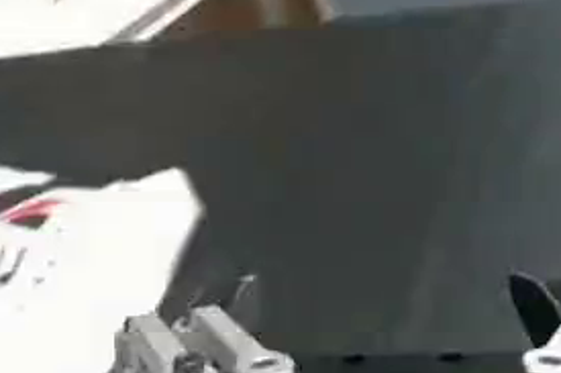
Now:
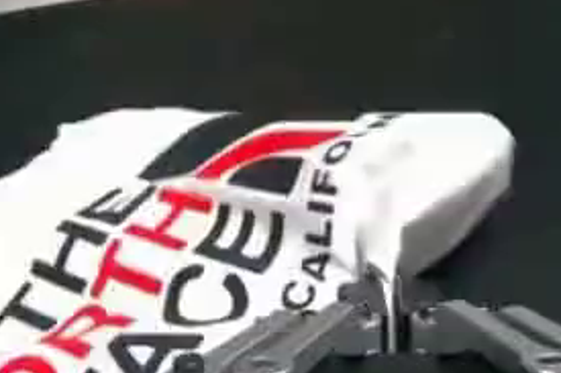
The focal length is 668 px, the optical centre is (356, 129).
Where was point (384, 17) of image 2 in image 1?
[216, 93]
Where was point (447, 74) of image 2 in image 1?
[249, 140]
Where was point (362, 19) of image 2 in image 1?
[199, 93]
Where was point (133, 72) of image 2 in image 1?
[4, 132]
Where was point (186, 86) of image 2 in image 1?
[50, 145]
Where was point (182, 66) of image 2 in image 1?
[48, 128]
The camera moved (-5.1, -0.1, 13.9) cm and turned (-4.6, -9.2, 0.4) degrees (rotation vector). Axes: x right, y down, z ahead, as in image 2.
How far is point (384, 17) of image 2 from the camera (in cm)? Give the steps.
Match in image 1: (216, 93)
Lens distortion: small
With the camera's turn undone = (216, 93) rotated by (4.6, 9.2, -0.4) degrees = (324, 41)
Parallax in x = 324 − 384 = -60 px
Pixels from centre = 324 − 356 = -32 px
Depth = (focal length × move right − pixels from centre × move ahead) / parallax = (668 × (-5.1) − (-32) × 13.9) / (-60) = (-3406.8 − (-444.8)) / (-60) = -2962 / (-60) = 49.4 cm
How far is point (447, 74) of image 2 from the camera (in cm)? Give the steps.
Match in image 1: (249, 140)
Lens distortion: small
With the camera's turn undone = (249, 140) rotated by (4.6, 9.2, -0.4) degrees = (357, 87)
Parallax in x = 357 − 447 = -90 px
Pixels from centre = 357 − 356 = 1 px
Depth = (focal length × move right − pixels from centre × move ahead) / parallax = (668 × (-5.1) − 1 × 13.9) / (-90) = (-3406.8 − 13.9) / (-90) = -3420.7 / (-90) = 38.0 cm
